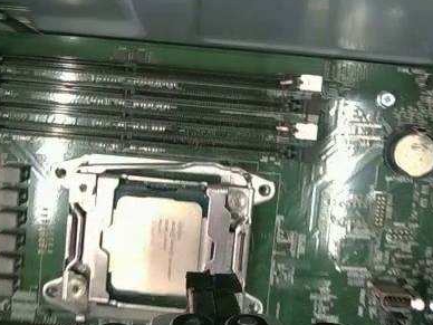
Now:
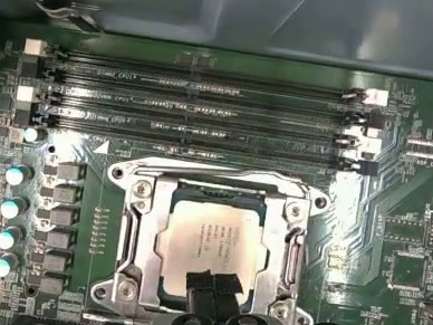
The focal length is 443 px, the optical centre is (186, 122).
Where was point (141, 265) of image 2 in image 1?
[88, 262]
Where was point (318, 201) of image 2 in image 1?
[262, 189]
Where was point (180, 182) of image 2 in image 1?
[122, 178]
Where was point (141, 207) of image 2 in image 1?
[85, 205]
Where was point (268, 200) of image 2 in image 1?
[210, 191]
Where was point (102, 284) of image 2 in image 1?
[53, 282]
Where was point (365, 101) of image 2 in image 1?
[300, 87]
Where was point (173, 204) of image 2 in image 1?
[116, 201]
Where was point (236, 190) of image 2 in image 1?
[178, 183]
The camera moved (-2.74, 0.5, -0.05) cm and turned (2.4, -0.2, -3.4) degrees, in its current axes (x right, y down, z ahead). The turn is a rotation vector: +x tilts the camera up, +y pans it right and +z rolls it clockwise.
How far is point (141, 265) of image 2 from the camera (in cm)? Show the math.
In image 1: (88, 262)
Lens distortion: small
Corrected for the turn = (88, 262) rotated by (-2.4, 0.2, 3.4) degrees = (79, 276)
Parallax in x = 79 - 141 = -62 px
Pixels from centre = 79 - 186 = -107 px
Depth = (focal length * move right - pixels from centre * move ahead) / parallax = (443 * (-2.74) - (-107) * (-0.05)) / (-62) = (-1213.82 - 5.35) / (-62) = -1219.17 / (-62) = 19.7 cm
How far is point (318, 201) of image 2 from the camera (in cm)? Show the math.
In image 1: (262, 189)
Lens distortion: small
Corrected for the turn = (262, 189) rotated by (-2.4, 0.2, 3.4) degrees = (259, 213)
Parallax in x = 259 - 318 = -59 px
Pixels from centre = 259 - 186 = 73 px
Depth = (focal length * move right - pixels from centre * move ahead) / parallax = (443 * (-2.74) - 73 * (-0.05)) / (-59) = (-1213.82 - (-3.65)) / (-59) = -1210.17 / (-59) = 20.5 cm
